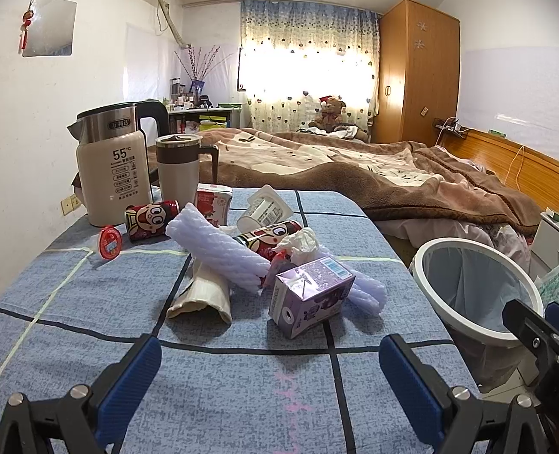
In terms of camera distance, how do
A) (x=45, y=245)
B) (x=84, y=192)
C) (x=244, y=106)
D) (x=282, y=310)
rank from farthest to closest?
(x=244, y=106), (x=45, y=245), (x=84, y=192), (x=282, y=310)

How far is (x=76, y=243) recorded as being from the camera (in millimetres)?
340

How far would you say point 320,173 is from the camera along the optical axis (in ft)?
2.499

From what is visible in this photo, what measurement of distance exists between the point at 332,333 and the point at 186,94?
9.630ft

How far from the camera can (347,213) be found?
1.647 feet

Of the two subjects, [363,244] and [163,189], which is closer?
[363,244]

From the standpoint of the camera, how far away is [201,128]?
241.4 centimetres

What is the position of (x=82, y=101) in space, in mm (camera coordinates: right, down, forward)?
(-1177, -827, 1149)

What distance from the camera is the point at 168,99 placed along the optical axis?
233.2cm

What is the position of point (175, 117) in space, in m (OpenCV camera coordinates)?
(-1.032, -1.144, 2.391)

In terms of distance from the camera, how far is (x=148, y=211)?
0.356m

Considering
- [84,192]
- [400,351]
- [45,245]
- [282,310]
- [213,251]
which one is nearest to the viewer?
[400,351]

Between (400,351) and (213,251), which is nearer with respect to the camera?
(400,351)

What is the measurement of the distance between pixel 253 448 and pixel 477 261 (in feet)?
1.553

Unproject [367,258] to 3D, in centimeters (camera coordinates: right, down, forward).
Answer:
(12.4, 4.2, 35.6)

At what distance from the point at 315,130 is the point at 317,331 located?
8.434 ft

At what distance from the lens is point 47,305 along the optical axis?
0.699 feet

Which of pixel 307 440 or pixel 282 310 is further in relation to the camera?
pixel 282 310

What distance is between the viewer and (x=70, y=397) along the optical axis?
0.158ft

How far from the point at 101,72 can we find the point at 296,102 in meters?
1.945

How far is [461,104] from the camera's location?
5.673ft

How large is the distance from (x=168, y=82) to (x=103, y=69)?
1111mm

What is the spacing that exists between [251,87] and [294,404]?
9.618 feet
